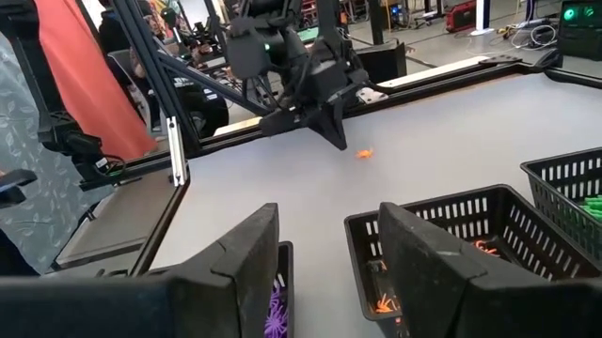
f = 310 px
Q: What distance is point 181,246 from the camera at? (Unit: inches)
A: 17 inches
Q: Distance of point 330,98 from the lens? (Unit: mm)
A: 435 millimeters
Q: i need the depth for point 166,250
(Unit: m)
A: 0.43 meters
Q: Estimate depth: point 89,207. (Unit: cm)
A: 246 centimeters
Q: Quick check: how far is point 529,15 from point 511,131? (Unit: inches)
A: 173 inches
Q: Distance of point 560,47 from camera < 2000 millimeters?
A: No
